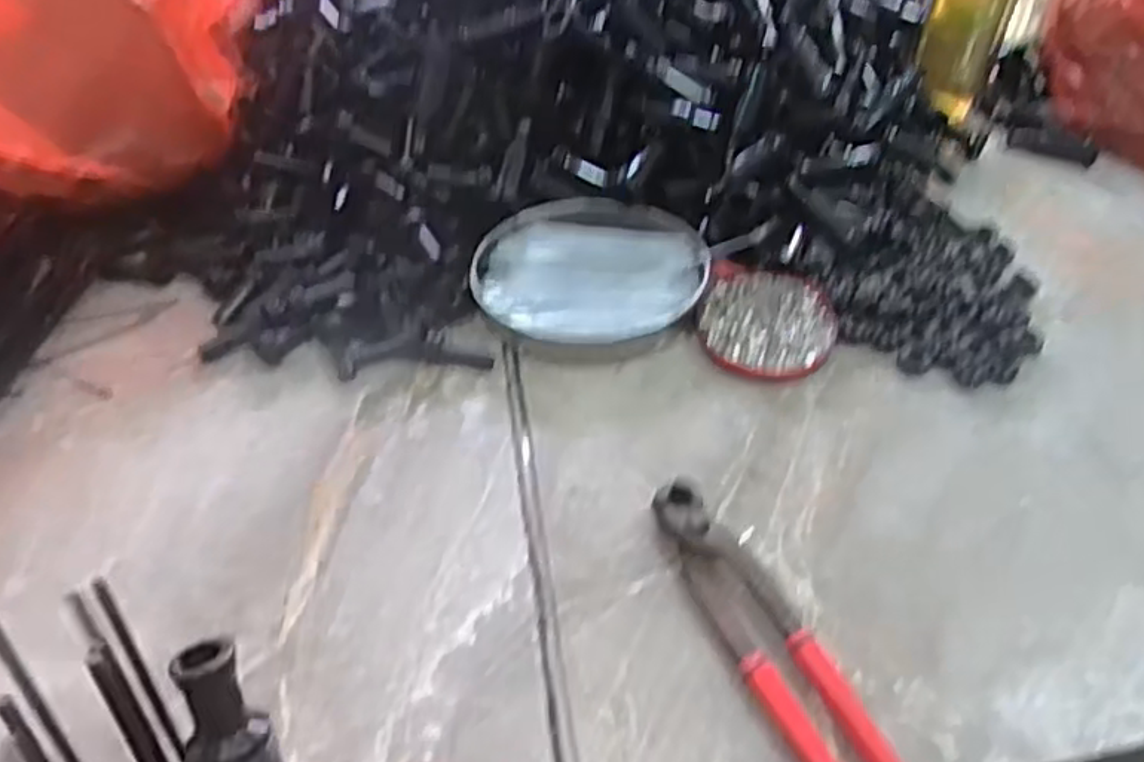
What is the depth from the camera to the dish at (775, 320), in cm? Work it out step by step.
Edges: (697, 322), (837, 323)
True span across the view ≈ 8.5 cm
Span in pixels = √((837 − 697)² + (323 − 322)²) = 140 px
Focal length ≈ 910 px
Distance = focal length × true span ÷ span in pixels = 910 × 8.5 ÷ 140 = 55.2 cm
